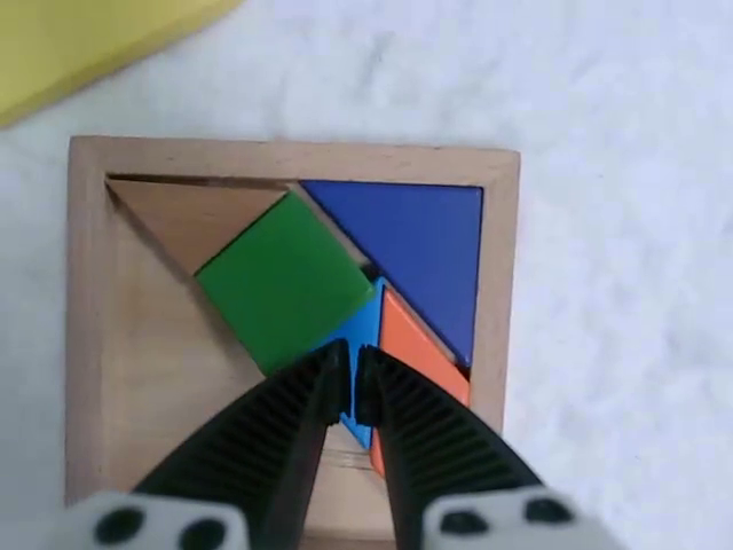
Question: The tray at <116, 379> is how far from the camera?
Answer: 5.9 in.

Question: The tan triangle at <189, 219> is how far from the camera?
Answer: 5.4 in.

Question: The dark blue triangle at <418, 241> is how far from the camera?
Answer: 5.4 in.

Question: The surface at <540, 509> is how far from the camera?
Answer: 3.0 in.

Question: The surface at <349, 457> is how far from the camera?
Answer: 5.8 in.

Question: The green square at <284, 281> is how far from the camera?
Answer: 5.3 in.

